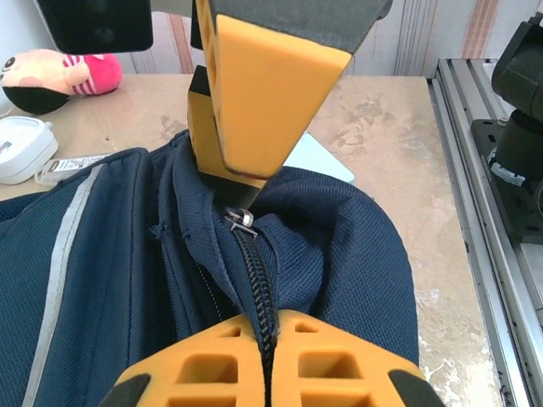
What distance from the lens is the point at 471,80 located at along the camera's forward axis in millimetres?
567

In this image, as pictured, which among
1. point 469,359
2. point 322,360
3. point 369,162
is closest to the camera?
point 322,360

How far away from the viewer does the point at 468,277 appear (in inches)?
12.43

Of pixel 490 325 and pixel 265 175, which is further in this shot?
pixel 490 325

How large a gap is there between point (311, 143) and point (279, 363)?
0.381 metres

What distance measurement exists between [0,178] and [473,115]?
0.622m

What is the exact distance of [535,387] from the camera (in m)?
0.264

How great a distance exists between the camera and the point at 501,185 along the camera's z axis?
1.239 ft

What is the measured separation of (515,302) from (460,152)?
206 millimetres

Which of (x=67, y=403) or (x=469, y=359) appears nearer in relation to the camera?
(x=67, y=403)

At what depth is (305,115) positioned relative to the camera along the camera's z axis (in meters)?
0.084

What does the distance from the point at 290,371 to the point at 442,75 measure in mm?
645

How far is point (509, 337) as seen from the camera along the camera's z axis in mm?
292

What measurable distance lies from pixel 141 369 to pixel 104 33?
13.2cm

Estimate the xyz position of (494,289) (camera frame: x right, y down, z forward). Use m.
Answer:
(0.193, 0.074, 0.320)

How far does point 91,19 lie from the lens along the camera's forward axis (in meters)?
0.136

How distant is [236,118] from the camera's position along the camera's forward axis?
3.26 inches

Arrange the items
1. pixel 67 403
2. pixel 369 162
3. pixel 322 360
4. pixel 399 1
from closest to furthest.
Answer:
pixel 322 360 < pixel 67 403 < pixel 369 162 < pixel 399 1

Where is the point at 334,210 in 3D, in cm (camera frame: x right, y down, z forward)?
(2.2, 0.2, 13.0)

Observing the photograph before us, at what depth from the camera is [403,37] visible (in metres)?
0.625

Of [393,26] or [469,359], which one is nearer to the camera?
[469,359]

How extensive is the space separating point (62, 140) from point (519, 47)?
0.565m

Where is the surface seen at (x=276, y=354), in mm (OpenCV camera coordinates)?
(1, 28, 69)
